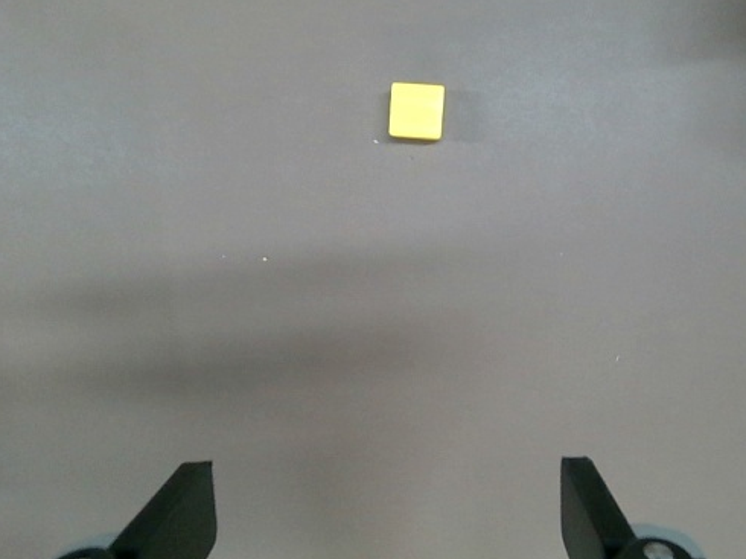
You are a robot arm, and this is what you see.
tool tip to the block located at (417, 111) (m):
0.44
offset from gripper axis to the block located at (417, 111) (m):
0.01 right, then 0.15 up
